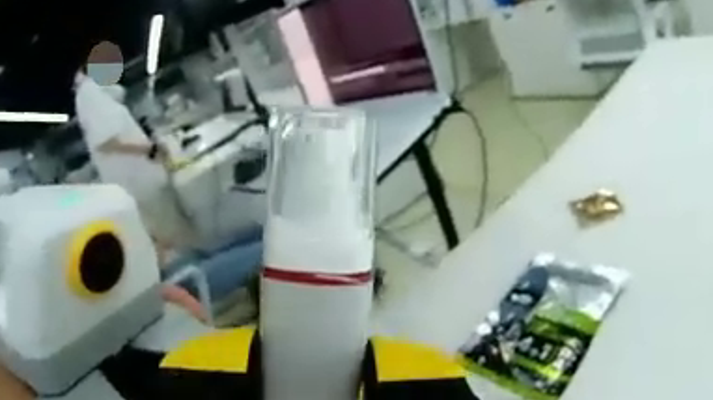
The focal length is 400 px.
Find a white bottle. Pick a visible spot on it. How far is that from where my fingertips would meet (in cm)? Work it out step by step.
Where the fingertips would meet: at (350, 315), depth ≈ 12.8 cm
White bottle: at (320, 245), depth ≈ 10.1 cm
Forward = object depth − fingertip depth = 10.1 − 12.8 = -2.7 cm
Right of the fingertips ≈ -1.1 cm
Down from the fingertips ≈ -3.1 cm
Total distance = √(forward² + right² + down²) = √((-2.7)² + (-1.1)² + (-3.1)²) = 4.3 cm
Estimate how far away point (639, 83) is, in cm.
60.9
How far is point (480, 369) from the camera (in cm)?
29.0
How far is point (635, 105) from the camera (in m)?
0.543
